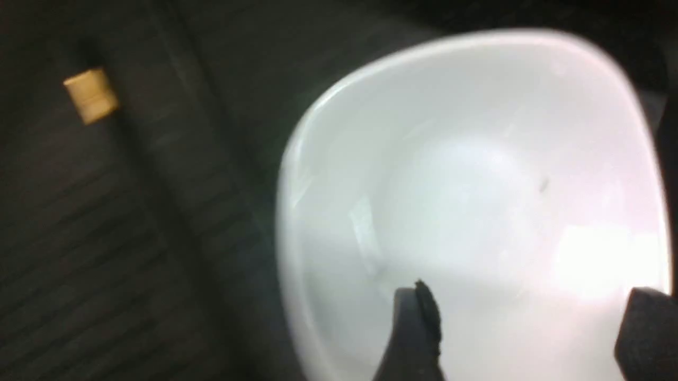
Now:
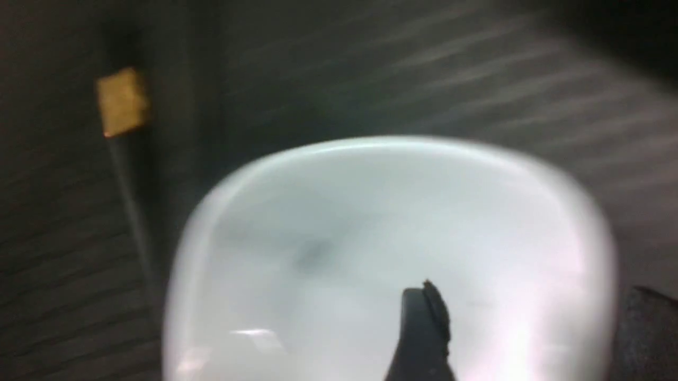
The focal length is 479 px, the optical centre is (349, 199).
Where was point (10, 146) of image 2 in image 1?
out of view
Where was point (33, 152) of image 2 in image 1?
out of view
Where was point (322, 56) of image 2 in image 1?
[209, 54]
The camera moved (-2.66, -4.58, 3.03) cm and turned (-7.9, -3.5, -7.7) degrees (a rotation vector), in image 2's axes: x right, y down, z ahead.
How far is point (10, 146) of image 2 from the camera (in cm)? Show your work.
Same point in image 1: out of view, so can't triangulate
Estimated depth ≈ 18.4 cm
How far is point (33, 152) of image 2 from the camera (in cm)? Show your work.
Same point in image 1: out of view, so can't triangulate
Estimated depth ≈ 18.3 cm
